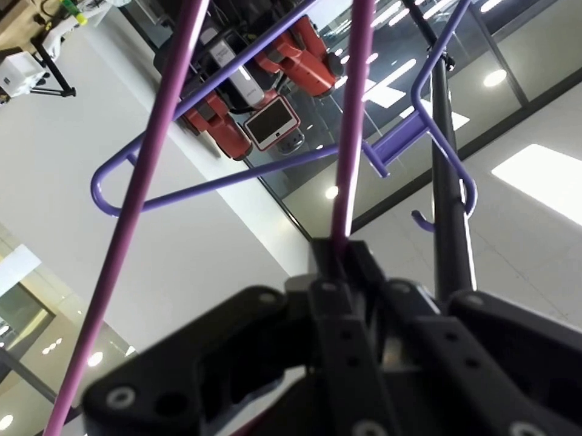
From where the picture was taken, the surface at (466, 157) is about 3.21 metres away.
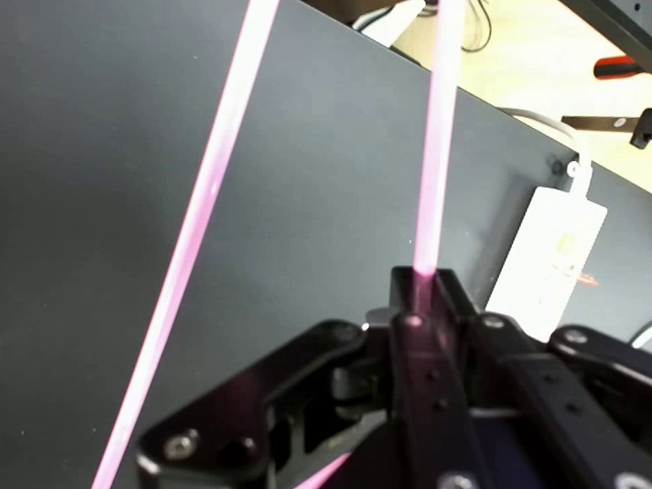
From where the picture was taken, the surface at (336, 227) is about 0.39 metres away.
